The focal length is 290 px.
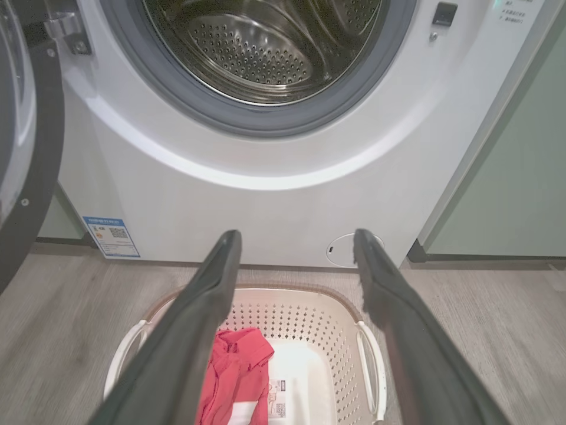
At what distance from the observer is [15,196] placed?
21.1 centimetres

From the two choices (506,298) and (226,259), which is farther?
(506,298)

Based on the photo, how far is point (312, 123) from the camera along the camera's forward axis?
38.8cm

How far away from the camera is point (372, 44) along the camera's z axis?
32.1 centimetres

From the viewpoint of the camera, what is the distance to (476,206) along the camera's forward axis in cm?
47.0

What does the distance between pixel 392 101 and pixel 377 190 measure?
0.14 meters

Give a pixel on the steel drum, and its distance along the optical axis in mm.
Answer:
(260, 53), 617 mm

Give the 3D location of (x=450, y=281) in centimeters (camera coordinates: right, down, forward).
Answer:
(37.1, 15.4, 61.9)

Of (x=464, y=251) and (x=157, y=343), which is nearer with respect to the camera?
(x=157, y=343)

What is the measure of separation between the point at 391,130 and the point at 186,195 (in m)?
0.32

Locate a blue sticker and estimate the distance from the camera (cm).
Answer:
[111,235], 54.4 cm

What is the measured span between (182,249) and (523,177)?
59.8cm

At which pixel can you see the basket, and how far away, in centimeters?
[307,319], 46.2 centimeters

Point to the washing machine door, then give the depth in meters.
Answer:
(42, 147), 0.303 meters

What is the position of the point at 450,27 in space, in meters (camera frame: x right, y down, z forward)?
(0.183, -0.204, 0.296)

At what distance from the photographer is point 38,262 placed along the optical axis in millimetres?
622

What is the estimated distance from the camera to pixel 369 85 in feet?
1.14

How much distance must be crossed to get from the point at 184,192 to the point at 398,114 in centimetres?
33.1

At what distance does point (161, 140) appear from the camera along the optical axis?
0.41 m

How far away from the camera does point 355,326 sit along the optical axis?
1.277 feet

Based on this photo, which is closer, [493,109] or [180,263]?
[493,109]
